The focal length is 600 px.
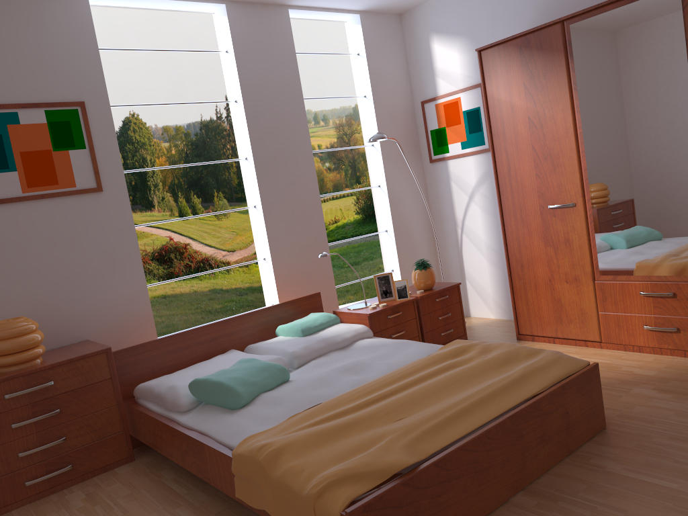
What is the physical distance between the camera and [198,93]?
236 inches

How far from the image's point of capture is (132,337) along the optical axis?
11.6ft

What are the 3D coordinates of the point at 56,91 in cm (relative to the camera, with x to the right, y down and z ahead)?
(-160, -92, 331)

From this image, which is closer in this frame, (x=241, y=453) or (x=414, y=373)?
(x=241, y=453)

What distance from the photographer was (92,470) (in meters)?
3.01

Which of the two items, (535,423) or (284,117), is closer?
(535,423)

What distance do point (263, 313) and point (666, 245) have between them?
2382mm

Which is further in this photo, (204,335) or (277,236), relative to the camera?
(277,236)

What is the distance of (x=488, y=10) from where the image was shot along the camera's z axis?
4.34 m

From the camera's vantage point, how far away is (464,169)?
15.7 feet

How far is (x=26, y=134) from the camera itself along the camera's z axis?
3.21 meters

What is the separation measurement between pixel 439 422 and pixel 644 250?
1.90m

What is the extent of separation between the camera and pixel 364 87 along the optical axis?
482 centimetres

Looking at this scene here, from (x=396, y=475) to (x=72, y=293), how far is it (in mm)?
2268

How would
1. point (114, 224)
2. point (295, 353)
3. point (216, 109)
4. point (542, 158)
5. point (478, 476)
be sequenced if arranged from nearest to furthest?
1. point (478, 476)
2. point (295, 353)
3. point (114, 224)
4. point (542, 158)
5. point (216, 109)

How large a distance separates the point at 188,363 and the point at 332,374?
1.00 meters

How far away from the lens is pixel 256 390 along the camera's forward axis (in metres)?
2.80

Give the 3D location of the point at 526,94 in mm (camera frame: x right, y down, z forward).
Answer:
(1140, -1023, 3724)

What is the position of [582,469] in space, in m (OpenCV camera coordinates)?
(0.92, 0.82, 2.30)

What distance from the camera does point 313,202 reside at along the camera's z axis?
14.4ft

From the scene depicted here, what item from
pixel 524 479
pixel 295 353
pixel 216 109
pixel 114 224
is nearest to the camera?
pixel 524 479

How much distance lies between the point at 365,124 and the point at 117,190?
217cm

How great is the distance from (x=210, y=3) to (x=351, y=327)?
230 centimetres
